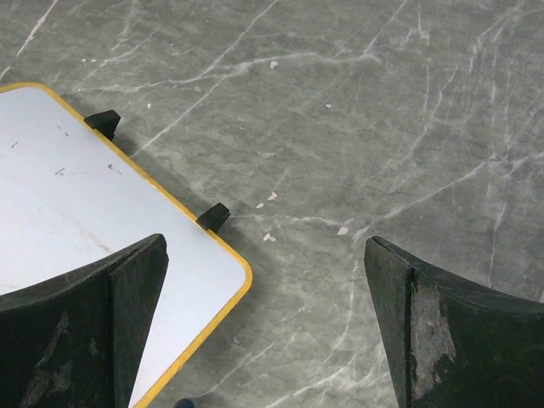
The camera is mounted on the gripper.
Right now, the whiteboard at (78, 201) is 8 inches from the gripper tips.
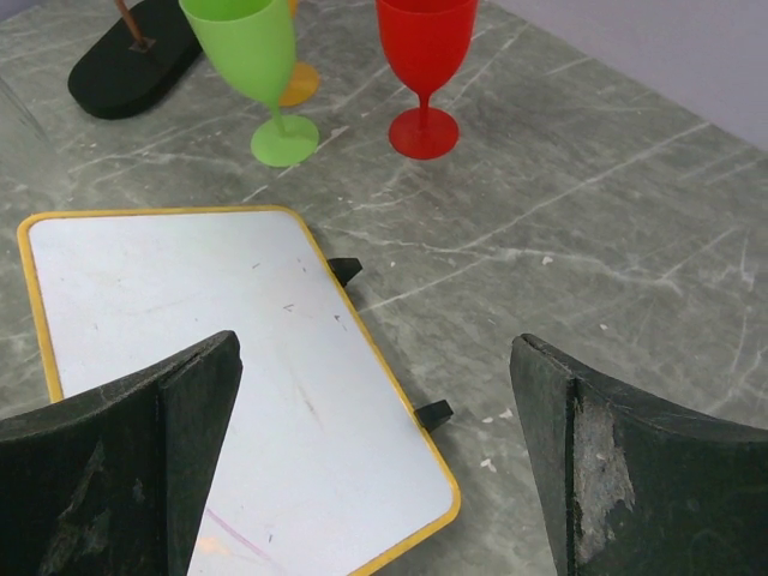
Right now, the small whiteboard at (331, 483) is 7 inches from the gripper tips.
